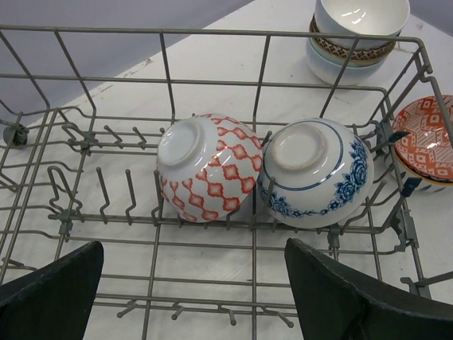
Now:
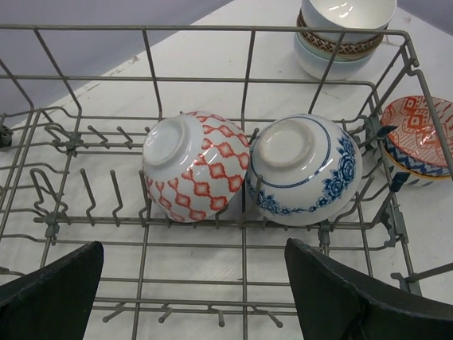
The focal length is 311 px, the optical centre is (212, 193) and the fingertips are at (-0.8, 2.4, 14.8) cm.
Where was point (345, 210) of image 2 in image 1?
[356, 214]
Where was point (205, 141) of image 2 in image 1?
[219, 142]
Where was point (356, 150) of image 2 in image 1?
[368, 155]
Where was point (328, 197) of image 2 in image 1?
[339, 201]
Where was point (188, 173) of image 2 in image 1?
[202, 174]
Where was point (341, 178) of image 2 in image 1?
[353, 182]
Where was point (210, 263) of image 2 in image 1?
[220, 264]
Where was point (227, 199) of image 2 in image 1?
[239, 200]
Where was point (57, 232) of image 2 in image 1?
[71, 229]
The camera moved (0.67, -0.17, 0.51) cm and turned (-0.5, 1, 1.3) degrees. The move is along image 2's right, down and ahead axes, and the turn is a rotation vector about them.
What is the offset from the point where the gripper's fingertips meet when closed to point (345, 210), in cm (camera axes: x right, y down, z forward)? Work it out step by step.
In image 1: (356, 214)
Lens distortion: small
Corrected for the turn = (356, 214) rotated by (0.5, -1, -1.3) degrees = (350, 208)
Disparity in x = 350 − 345 = 5 px, too small to triangulate
Depth by eye ≈ 35.1 cm
Right of the camera ≈ 15.2 cm
Down from the camera ≈ 1.9 cm
Offset = (right, down, depth) − fingertips = (15.2, 1.9, 35.1) − (-0.8, 2.4, 14.8) = (16.0, -0.5, 20.3) cm
Between the fingers? no
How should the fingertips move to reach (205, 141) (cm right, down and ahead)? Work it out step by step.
In image 1: (219, 142)
Lens distortion: small
Corrected for the turn = (219, 142) rotated by (0.5, -1, -1.3) degrees = (212, 139)
Disparity in x = 212 − 205 = 7 px, too small to triangulate
Depth by eye ≈ 26.2 cm
Right of the camera = (x − centre x) × depth ÷ focal length = (205 − 212) × 26.2 ÷ 311 = -0.6 cm
Down from the camera = (y − centre y) × depth ÷ focal length = (141 − 193) × 26.2 ÷ 311 = -4.4 cm
Offset = (right, down, depth) − fingertips = (-0.6, -4.4, 26.2) − (-0.8, 2.4, 14.8) = (0.2, -6.8, 11.4) cm
Between the fingers? no
